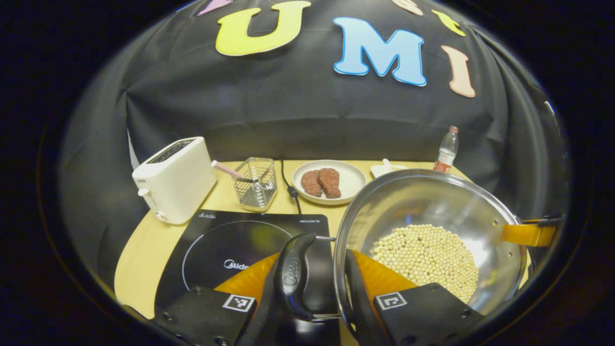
direct distance the surface at (221, 124)–the surface at (374, 297) (centimeters): 66.6
pixel of the cooktop: (221, 241)
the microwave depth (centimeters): Can't see any microwave.
distant one of the toaster, the surface at (361, 218): toaster
